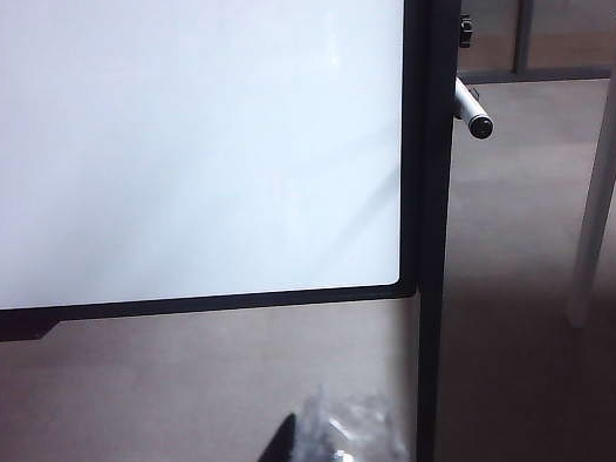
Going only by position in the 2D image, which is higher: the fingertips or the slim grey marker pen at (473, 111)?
the slim grey marker pen at (473, 111)
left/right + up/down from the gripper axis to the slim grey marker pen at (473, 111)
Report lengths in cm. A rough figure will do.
right by 9 centimeters, down by 5 centimeters
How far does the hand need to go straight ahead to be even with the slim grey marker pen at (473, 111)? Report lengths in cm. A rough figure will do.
29 centimeters
